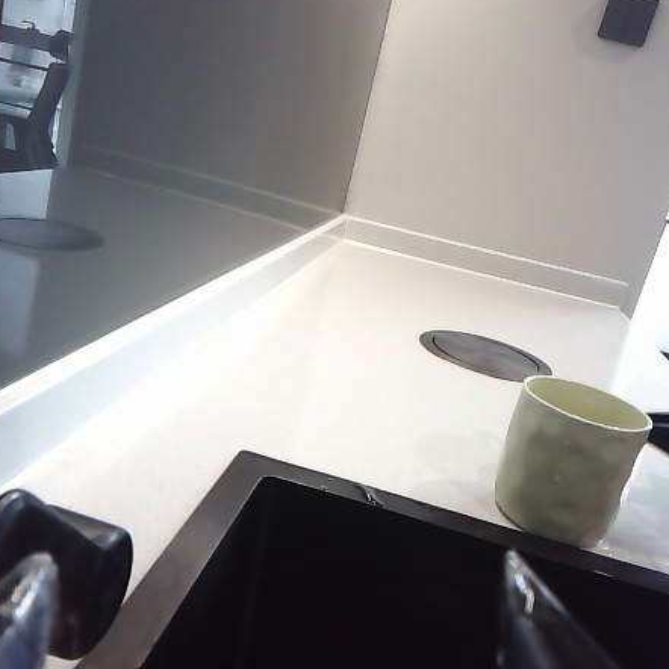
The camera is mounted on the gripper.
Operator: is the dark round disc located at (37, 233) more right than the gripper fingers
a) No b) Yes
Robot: a)
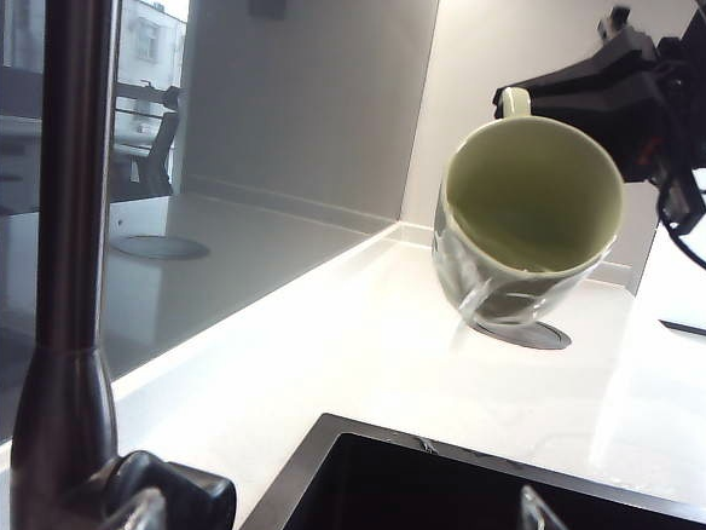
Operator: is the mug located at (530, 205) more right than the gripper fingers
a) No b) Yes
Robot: b)
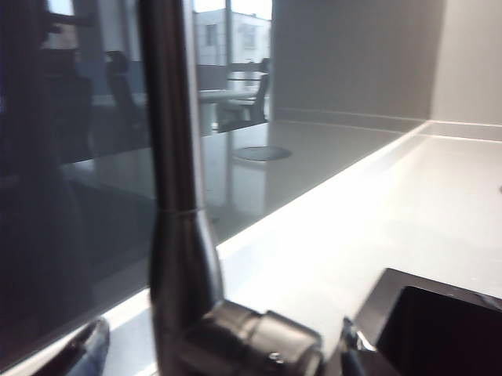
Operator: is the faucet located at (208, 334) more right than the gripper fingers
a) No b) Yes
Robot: a)
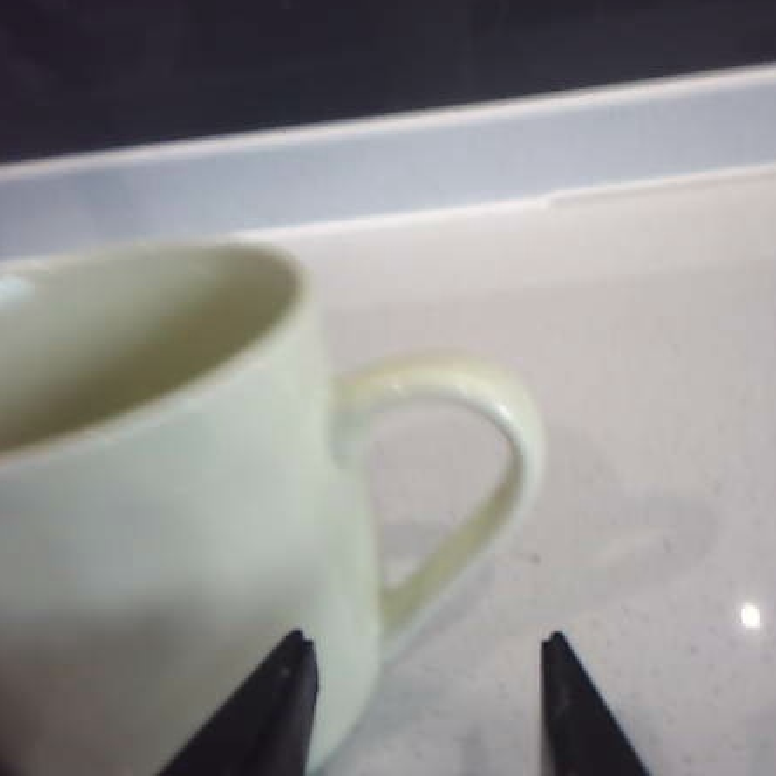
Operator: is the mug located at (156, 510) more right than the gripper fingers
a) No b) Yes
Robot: a)
